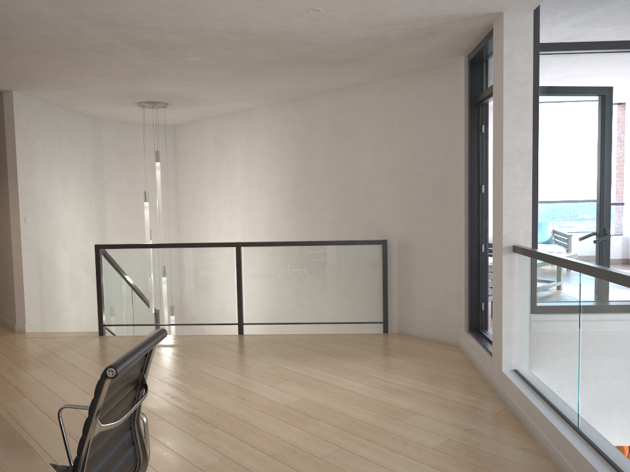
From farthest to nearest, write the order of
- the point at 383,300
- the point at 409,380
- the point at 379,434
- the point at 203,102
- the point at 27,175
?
1. the point at 203,102
2. the point at 27,175
3. the point at 383,300
4. the point at 409,380
5. the point at 379,434

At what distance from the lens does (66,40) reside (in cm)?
418

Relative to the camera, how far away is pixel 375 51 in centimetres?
469

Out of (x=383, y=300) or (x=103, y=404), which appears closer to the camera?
(x=103, y=404)

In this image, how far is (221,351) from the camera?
17.2 feet

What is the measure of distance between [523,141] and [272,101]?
3876mm

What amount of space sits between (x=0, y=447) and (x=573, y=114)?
3.91 meters

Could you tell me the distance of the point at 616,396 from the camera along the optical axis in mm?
2465

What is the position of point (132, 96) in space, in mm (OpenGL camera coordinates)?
(-2163, 1653, -6471)

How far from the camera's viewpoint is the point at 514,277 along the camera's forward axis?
12.6 ft

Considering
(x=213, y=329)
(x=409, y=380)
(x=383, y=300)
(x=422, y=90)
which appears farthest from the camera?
(x=213, y=329)

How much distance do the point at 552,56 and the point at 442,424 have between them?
8.75 ft

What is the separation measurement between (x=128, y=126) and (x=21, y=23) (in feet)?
16.0

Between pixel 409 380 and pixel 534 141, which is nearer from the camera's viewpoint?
pixel 534 141

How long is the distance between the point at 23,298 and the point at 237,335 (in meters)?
2.50

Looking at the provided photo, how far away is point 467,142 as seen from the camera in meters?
4.91

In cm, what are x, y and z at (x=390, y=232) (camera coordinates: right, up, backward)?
(80, 4, -583)

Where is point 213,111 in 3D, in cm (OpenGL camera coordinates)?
(-143, 175, -765)

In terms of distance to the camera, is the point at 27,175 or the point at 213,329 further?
the point at 213,329

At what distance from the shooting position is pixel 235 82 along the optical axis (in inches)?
228

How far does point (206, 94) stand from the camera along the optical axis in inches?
254

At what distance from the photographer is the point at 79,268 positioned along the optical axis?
7.47m

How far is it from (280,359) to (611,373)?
2988 millimetres
